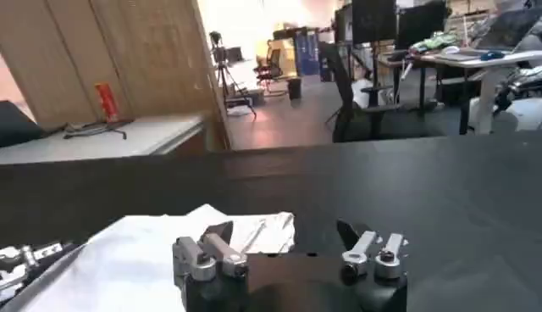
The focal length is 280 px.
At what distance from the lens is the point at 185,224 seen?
43.1 cm

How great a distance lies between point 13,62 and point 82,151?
1620 millimetres

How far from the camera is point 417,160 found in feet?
1.736

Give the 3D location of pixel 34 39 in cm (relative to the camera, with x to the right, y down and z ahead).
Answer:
(-159.1, -80.1, 182.1)

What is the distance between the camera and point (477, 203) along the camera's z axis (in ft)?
1.258

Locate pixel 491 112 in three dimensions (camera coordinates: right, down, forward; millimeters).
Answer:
(1198, -260, 1495)

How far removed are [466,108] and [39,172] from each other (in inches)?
109.41

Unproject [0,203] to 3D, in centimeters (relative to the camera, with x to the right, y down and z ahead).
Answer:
(-66.5, 10.7, 66.7)

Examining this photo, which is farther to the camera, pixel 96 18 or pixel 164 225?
pixel 96 18

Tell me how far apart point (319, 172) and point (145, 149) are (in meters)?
0.652

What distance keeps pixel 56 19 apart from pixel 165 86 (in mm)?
878

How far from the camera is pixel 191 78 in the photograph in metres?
1.473

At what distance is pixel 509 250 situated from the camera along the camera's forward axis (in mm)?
301

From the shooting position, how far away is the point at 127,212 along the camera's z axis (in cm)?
52.6

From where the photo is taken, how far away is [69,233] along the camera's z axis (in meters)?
0.484

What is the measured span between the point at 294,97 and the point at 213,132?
435.6 centimetres

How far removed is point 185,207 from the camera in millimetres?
509

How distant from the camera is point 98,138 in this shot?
1227mm

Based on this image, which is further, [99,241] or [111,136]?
[111,136]

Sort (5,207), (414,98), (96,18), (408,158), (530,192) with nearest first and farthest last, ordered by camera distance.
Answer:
(530,192) → (408,158) → (5,207) → (96,18) → (414,98)

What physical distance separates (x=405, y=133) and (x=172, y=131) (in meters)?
1.260

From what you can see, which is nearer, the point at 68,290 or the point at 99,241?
the point at 68,290

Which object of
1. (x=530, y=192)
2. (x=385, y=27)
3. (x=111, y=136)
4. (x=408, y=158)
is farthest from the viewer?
(x=385, y=27)
